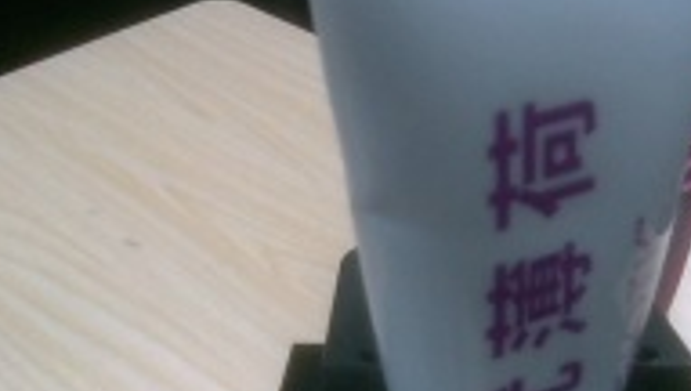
### From the camera, how far is the white tube at (x=544, y=175), in cm? Number only.
4.8

### is point (x=92, y=99) nearer to camera compared to point (x=403, y=262)
No

### How far does the camera sit from point (x=222, y=171), in cm? Number only.
40.8

### How far away does point (x=81, y=244) sit from the point where this was shot, in cm? Number only.
36.6

### Identify the one closer to the camera: point (x=526, y=211) or point (x=153, y=99).
point (x=526, y=211)

